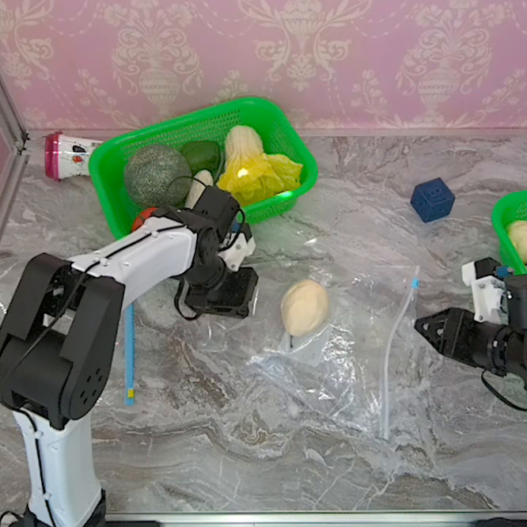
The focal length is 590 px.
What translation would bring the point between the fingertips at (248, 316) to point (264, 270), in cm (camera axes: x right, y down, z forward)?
2.6, -6.2, 8.4
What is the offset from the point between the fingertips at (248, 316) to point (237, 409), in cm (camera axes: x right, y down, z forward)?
-1.3, 12.5, -6.5
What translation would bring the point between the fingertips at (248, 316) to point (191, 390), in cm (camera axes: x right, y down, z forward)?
-8.5, 10.3, -4.6
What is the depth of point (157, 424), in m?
0.86
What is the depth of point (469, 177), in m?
1.16
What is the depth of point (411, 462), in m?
0.82
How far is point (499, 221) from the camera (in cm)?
98.0
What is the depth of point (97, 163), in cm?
105.0
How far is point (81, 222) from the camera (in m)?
1.09
